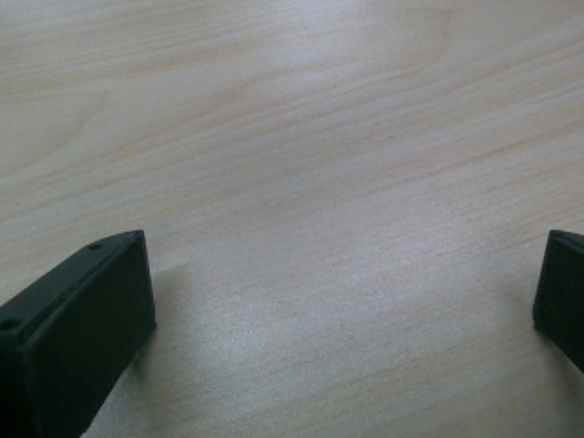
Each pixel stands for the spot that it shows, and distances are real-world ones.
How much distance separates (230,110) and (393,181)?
0.06m

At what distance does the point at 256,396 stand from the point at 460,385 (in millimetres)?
47

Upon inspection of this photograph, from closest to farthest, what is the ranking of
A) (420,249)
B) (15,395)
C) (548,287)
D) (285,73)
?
(15,395) < (548,287) < (420,249) < (285,73)

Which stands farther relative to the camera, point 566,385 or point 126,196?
point 126,196

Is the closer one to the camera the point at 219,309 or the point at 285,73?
the point at 219,309

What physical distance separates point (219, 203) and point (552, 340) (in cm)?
8.9

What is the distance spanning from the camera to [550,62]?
0.442 ft

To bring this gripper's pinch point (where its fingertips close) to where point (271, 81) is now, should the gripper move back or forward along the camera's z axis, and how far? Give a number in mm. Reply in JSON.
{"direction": "forward", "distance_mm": 20}

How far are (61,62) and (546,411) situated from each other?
0.18m

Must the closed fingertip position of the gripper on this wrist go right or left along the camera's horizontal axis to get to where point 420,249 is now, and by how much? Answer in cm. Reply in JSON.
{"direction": "right", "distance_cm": 2.1}

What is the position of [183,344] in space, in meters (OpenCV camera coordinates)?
(-0.026, 0.030, 0.095)

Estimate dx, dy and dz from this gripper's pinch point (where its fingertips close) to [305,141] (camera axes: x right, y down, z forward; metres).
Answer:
(-0.009, -0.031, 0.009)

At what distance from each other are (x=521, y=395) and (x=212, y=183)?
9.5 centimetres

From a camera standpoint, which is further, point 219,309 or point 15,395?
point 219,309

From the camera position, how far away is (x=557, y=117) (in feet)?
0.41

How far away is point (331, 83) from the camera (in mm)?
133

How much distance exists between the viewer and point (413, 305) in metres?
0.10

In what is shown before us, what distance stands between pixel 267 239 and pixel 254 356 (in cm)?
3.0

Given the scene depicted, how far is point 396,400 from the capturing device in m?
0.09

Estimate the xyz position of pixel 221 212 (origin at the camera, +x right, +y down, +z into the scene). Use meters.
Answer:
(-0.020, -0.002, 0.111)

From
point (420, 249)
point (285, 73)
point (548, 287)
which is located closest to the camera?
point (548, 287)

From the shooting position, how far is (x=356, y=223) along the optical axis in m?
0.11

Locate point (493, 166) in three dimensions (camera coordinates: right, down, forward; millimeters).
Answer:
(60, -15, 116)

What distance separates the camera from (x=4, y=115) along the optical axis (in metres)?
0.13

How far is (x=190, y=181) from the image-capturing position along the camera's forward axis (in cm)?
11.6

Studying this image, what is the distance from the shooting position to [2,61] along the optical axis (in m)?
0.14

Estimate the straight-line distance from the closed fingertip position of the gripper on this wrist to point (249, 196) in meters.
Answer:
0.03
